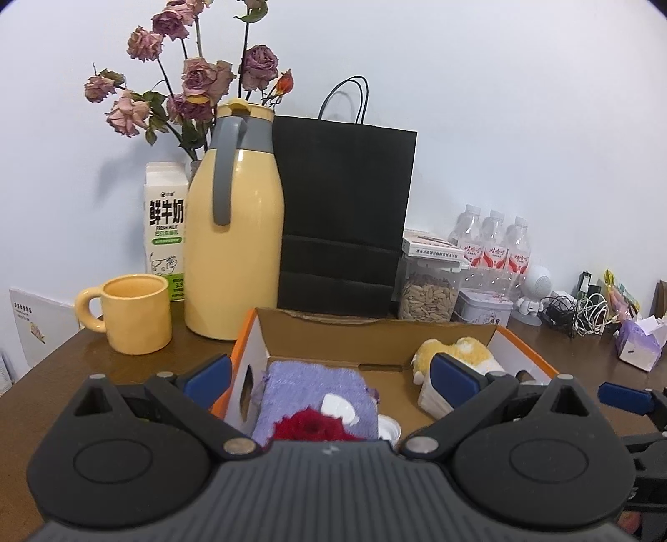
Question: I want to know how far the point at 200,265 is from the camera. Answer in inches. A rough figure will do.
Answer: 14

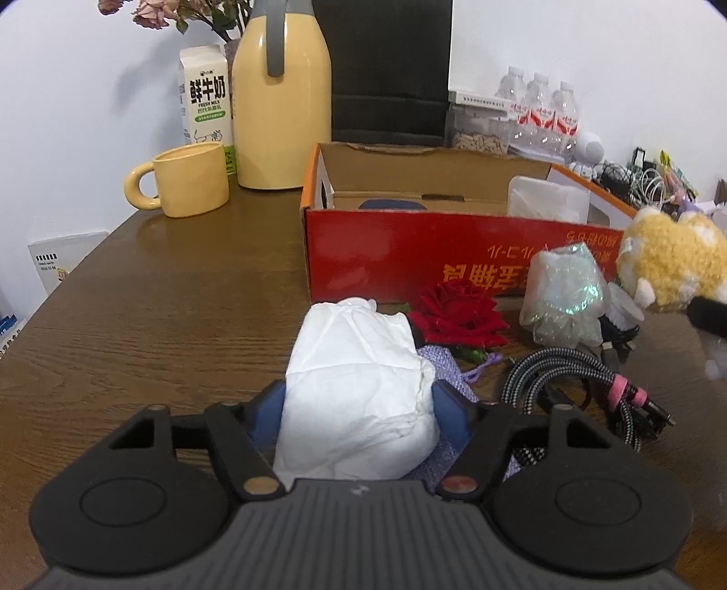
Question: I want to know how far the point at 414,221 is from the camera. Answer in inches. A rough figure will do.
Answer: 8

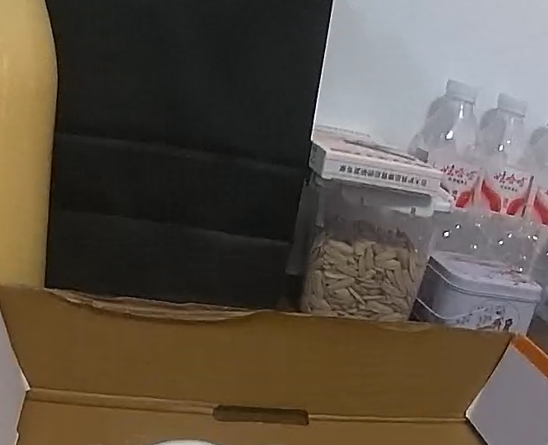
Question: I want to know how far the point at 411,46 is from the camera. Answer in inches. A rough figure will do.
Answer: 23

